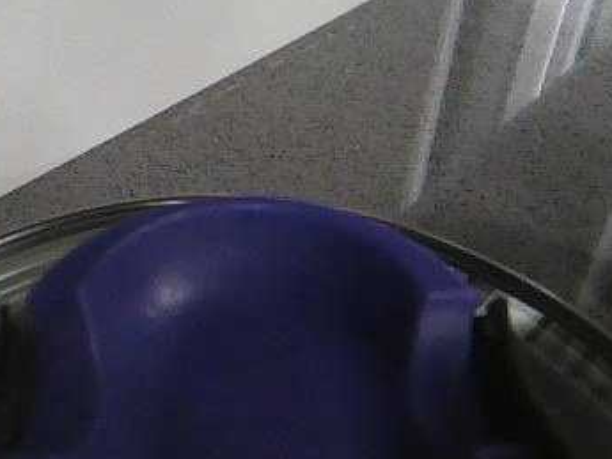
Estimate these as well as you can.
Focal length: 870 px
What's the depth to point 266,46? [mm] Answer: 522 millimetres.
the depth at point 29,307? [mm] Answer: 105 millimetres.
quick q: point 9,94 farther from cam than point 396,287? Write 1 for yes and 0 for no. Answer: 1
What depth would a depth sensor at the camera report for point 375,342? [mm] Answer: 112 millimetres.
